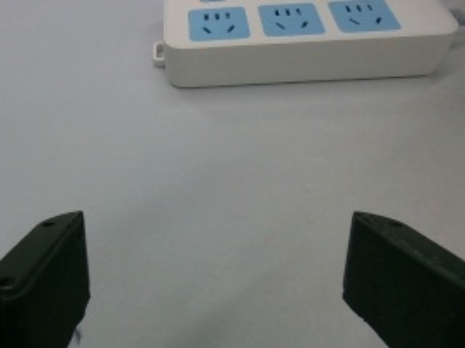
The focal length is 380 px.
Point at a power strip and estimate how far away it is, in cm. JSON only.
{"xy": [235, 42], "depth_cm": 20.7}
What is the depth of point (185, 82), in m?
0.226
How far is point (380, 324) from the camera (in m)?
0.085
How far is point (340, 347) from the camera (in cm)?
14.1
